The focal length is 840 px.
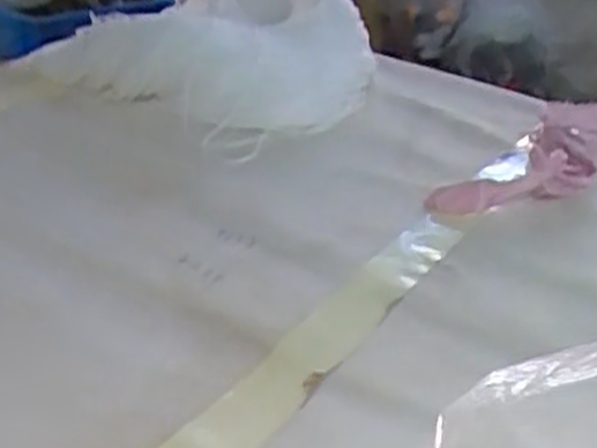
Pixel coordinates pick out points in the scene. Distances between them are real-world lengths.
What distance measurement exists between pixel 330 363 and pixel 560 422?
279mm

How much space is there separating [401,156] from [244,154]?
0.145 metres

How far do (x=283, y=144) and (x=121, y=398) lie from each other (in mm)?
347

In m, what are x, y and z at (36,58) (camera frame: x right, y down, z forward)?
(-0.257, -0.163, 0.838)

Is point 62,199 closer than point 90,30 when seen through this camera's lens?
Yes

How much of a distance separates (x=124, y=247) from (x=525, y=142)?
48.5 cm

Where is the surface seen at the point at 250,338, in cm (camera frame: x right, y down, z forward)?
(-3.3, 7.8, 56.9)

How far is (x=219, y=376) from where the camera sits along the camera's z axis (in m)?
0.533

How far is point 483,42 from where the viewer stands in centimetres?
252.8

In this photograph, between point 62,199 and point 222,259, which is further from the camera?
point 62,199

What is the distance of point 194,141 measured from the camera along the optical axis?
30.14 inches

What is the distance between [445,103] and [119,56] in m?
0.361

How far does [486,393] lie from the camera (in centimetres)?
28.6

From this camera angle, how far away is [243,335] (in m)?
0.573

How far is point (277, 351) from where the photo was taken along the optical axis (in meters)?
0.546

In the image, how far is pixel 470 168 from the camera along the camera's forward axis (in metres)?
0.924

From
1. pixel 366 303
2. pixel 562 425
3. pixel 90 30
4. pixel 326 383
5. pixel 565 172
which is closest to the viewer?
pixel 562 425

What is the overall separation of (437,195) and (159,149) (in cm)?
25.2

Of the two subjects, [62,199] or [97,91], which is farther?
[97,91]

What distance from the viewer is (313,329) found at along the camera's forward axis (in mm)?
564

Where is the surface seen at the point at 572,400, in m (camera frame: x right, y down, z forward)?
(0.090, 0.058, 0.272)

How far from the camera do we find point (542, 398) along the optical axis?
0.276m

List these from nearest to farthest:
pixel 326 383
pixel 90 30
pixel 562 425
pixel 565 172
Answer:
pixel 562 425, pixel 326 383, pixel 565 172, pixel 90 30
